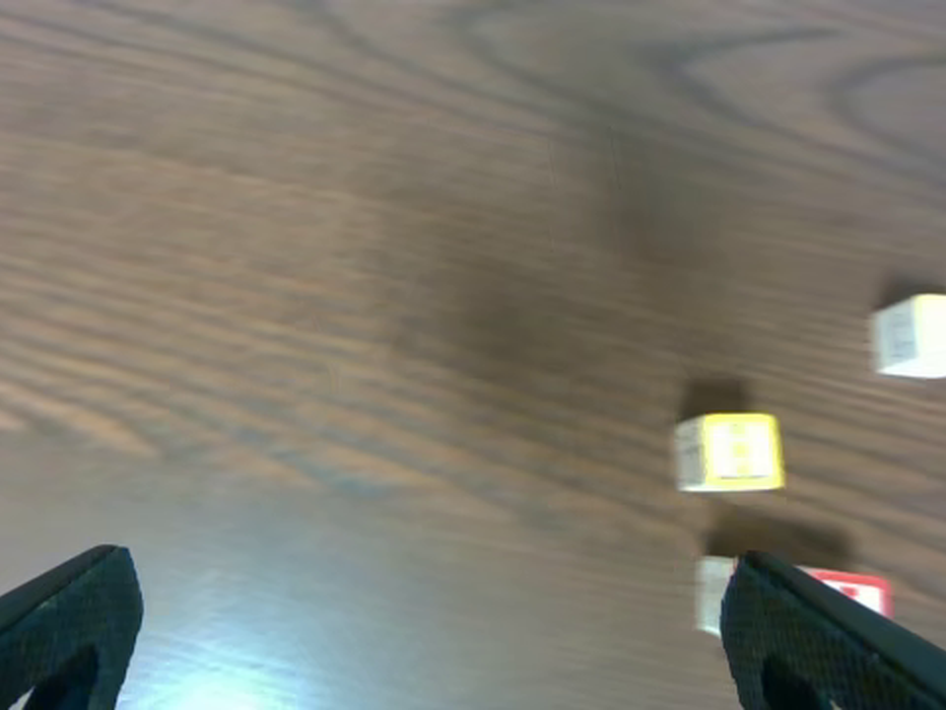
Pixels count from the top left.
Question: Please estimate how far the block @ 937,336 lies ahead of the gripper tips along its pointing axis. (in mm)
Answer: 177 millimetres

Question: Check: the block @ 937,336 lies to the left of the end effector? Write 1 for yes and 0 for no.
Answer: 0

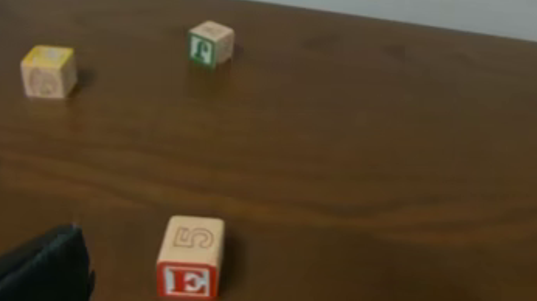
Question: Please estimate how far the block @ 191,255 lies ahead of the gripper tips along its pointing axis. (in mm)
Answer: 122 millimetres

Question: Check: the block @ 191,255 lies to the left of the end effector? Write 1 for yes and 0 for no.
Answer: 1

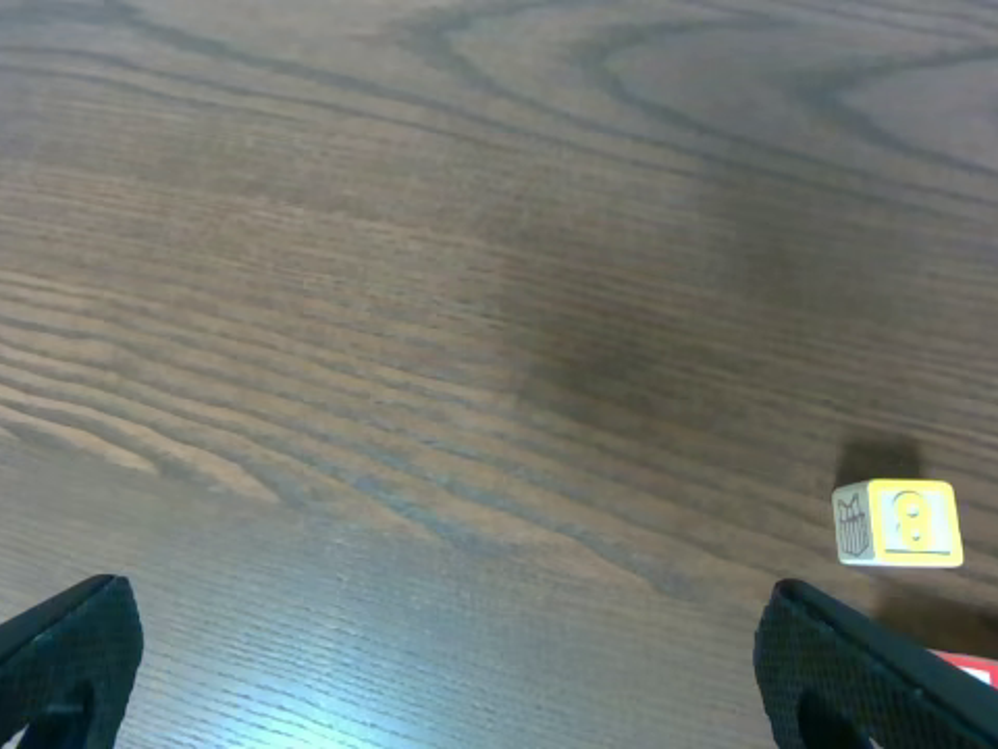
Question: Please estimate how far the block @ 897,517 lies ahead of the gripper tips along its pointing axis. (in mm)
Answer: 124 millimetres

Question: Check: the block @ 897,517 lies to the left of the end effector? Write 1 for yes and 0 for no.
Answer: 0

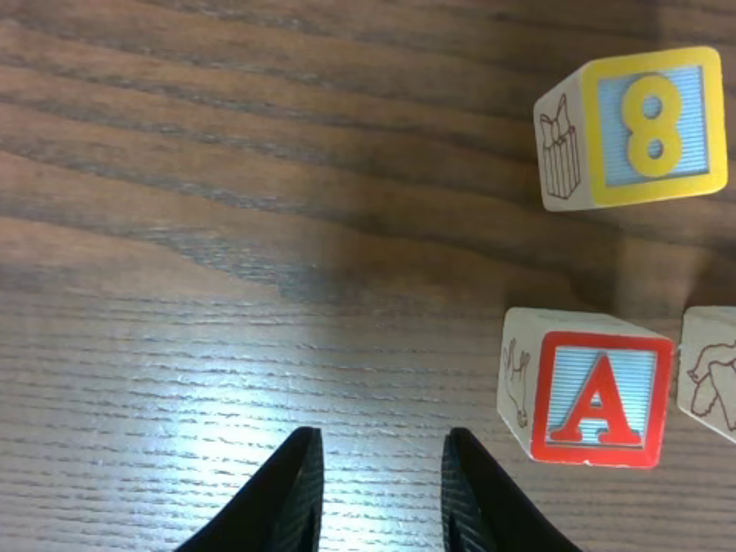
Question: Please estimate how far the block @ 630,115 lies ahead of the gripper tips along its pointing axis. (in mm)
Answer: 35 millimetres

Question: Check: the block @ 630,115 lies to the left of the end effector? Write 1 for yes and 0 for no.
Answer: 0

